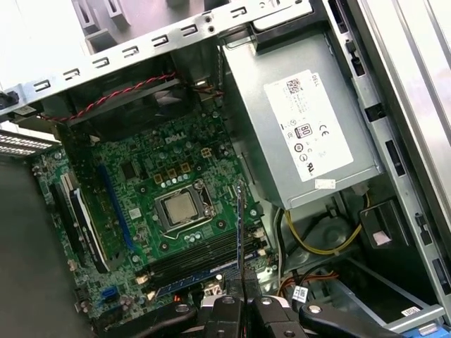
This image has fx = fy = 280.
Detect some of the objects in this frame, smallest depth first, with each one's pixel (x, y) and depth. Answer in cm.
- red twisted cable: [101, 101]; 20.2 cm
- yellow cable: [335, 251]; 30.6 cm
- green expansion card: [140, 220]; 34.7 cm

